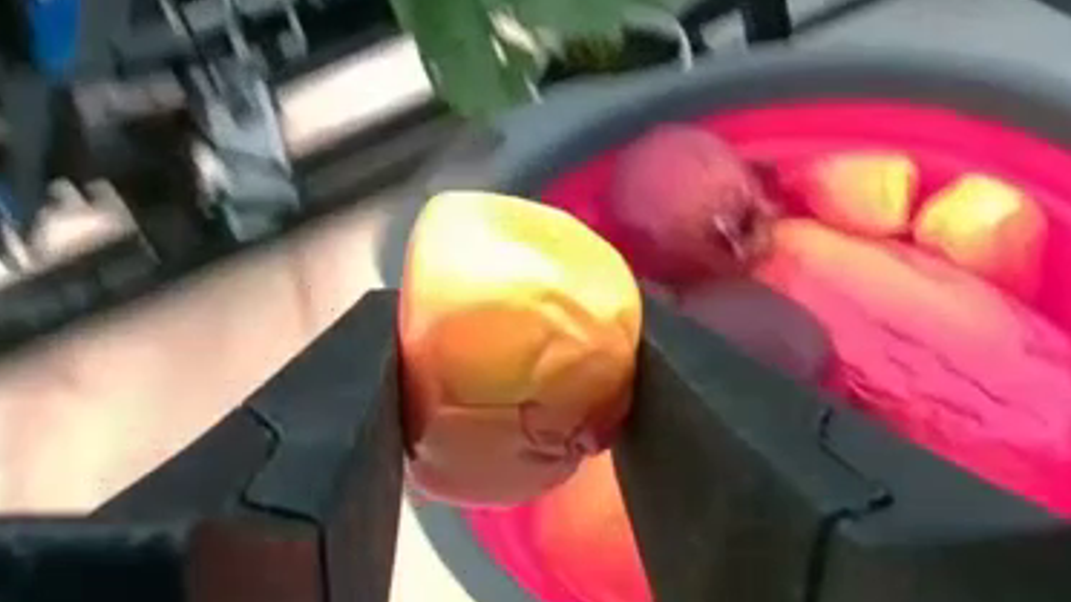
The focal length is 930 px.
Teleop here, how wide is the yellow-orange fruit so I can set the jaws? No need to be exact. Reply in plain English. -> Side to side, the width of the yellow-orange fruit is about 1 inch.
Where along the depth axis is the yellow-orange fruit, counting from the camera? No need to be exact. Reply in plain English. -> The range from the camera to the yellow-orange fruit is 3 inches.
